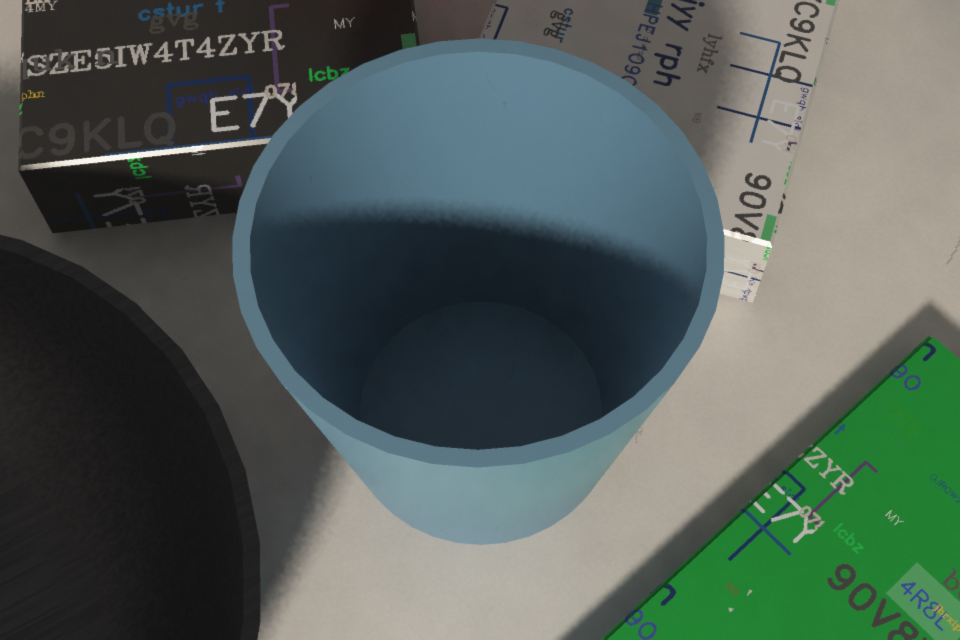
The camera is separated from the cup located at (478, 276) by 31 cm.
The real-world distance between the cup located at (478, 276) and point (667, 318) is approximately 6 cm.
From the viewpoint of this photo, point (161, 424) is 28 cm away.
